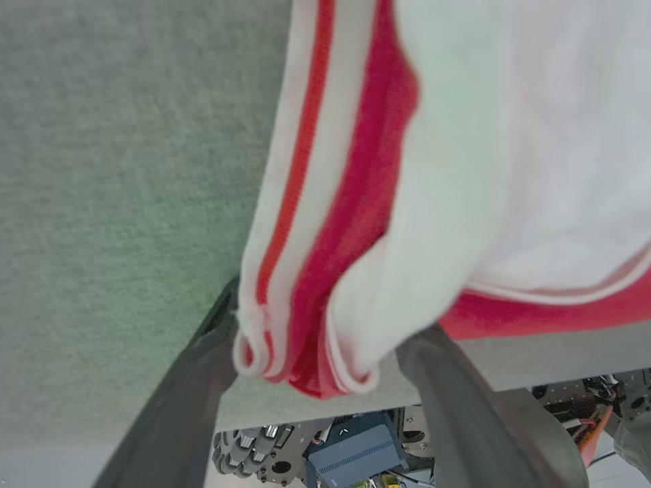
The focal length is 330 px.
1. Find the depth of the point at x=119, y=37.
5.4 cm
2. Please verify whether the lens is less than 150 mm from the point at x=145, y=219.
yes
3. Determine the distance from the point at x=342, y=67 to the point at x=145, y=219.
5.5 cm
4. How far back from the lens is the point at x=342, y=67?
6.0 cm
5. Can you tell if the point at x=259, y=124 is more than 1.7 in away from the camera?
yes
